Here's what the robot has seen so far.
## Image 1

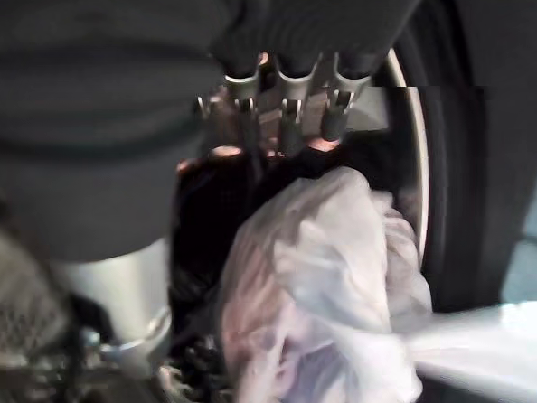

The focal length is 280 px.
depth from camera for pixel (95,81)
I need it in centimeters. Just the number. 5.2
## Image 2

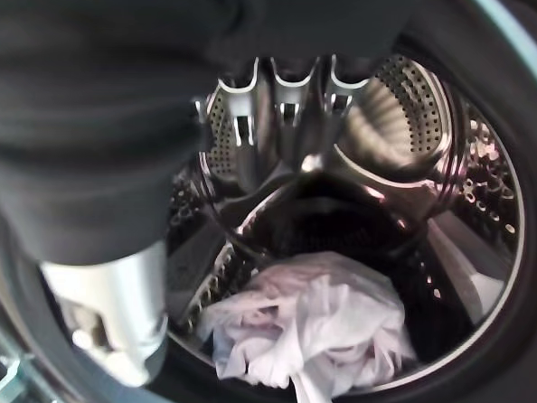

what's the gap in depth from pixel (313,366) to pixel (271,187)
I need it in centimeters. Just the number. 37.5
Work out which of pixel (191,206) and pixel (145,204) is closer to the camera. pixel (145,204)
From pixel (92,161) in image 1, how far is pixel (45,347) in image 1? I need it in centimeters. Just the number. 16.2
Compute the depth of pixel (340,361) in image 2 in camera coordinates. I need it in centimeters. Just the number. 31.0
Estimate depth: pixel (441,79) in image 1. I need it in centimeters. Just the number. 19.3
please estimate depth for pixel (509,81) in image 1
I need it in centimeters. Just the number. 17.4
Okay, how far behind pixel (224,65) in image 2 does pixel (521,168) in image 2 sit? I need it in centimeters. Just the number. 10.8
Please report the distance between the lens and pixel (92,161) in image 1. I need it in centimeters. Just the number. 6.2
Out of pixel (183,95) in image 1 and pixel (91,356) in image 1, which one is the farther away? pixel (91,356) in image 1
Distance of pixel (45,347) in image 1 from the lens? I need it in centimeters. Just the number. 15.7
